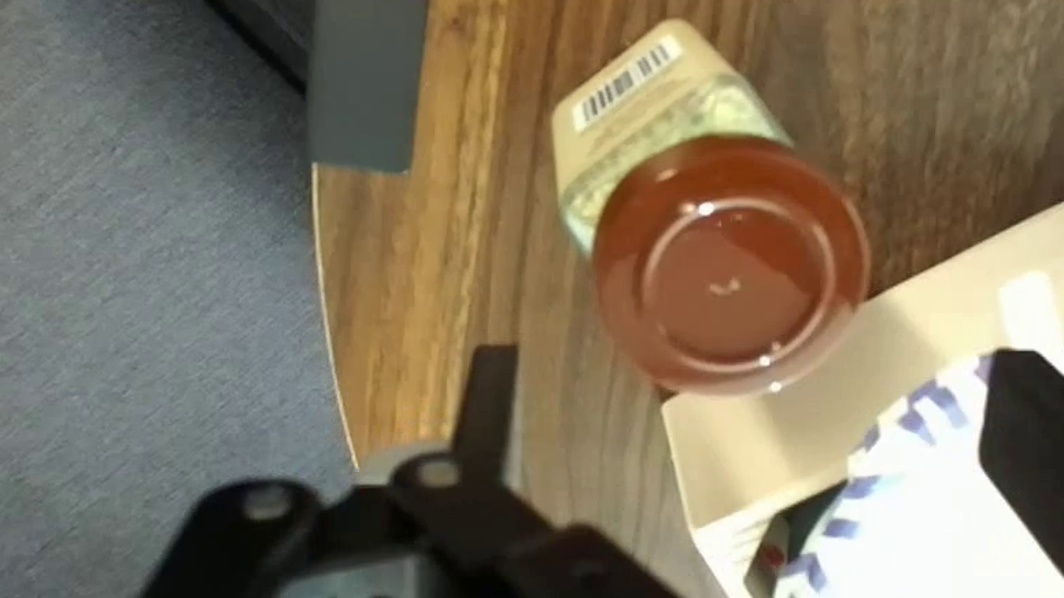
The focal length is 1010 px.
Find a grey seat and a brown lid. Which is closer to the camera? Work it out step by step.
Grey seat: at (4, 336), depth: about 95.6 cm
Brown lid: at (730, 240), depth: about 17.5 cm
Depths: 17.5 < 95.6
Closer: brown lid
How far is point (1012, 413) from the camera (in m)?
0.15
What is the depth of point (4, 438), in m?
1.00
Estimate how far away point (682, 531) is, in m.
0.31
